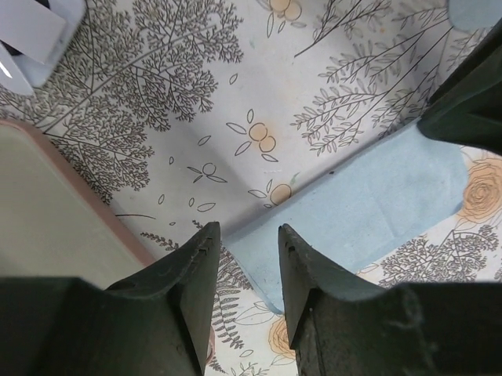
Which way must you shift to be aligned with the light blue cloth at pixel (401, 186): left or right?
Easy: right.
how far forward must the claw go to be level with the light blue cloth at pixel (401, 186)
1.4 in.
